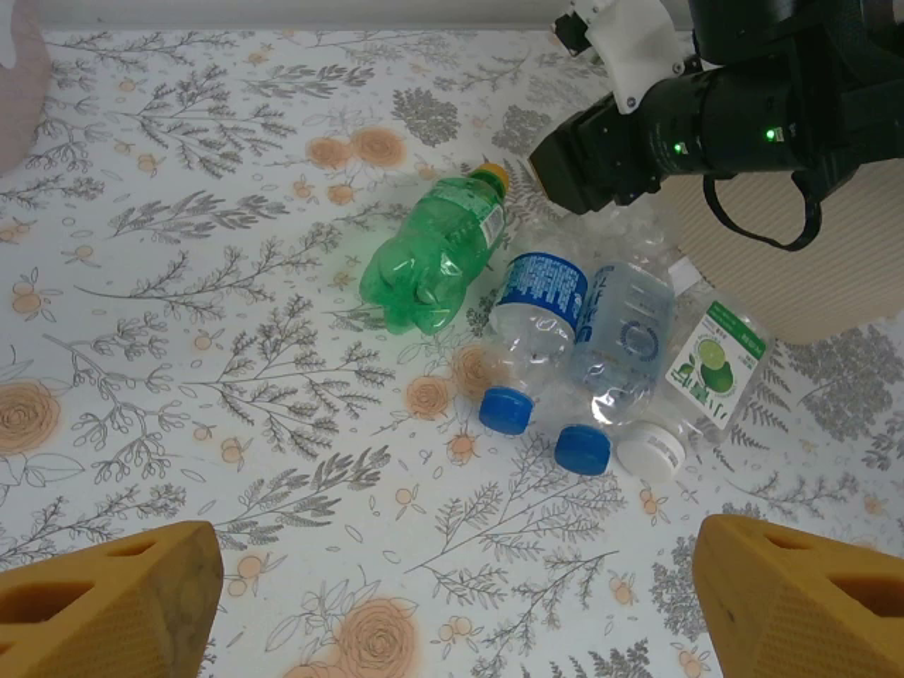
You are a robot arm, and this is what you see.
Input: In the camera frame (x right, y down, z forward), what are the coordinates of the blue label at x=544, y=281 if the origin is placed at the point where the gripper's fingertips meet? Use cm.
Output: (6.0, -7.1, 25.9)
